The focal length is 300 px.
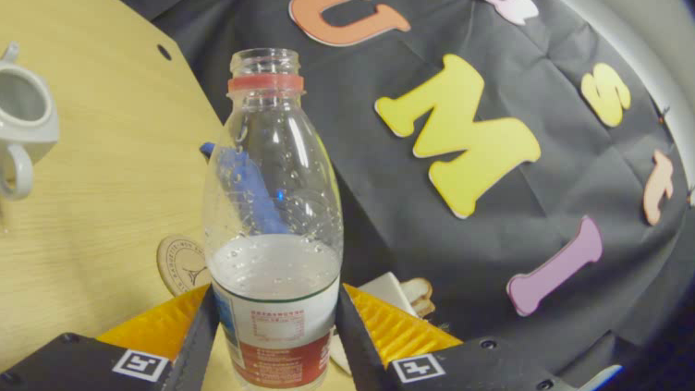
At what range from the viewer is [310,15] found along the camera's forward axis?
66.3 cm

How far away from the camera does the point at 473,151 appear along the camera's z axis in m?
0.630

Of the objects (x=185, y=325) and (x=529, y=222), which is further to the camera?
(x=529, y=222)

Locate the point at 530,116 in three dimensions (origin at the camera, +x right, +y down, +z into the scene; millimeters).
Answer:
(496, -207, 645)

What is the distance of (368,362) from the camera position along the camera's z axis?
0.086 m

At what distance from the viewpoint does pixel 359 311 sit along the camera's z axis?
121 mm

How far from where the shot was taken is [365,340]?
0.098 metres

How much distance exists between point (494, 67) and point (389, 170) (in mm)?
453

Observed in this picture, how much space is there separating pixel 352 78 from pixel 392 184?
0.295 metres

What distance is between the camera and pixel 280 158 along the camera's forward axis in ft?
0.327

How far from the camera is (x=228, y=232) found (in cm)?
9.9

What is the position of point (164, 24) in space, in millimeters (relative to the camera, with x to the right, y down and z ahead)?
(-590, -647, 684)

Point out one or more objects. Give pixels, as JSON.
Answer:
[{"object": "water bottle", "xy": [273, 226]}, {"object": "open white teapot", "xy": [2, 119]}]

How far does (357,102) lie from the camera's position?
2.101 feet

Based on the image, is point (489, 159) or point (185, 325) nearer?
point (185, 325)

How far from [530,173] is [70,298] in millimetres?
803

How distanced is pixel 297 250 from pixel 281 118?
55 millimetres
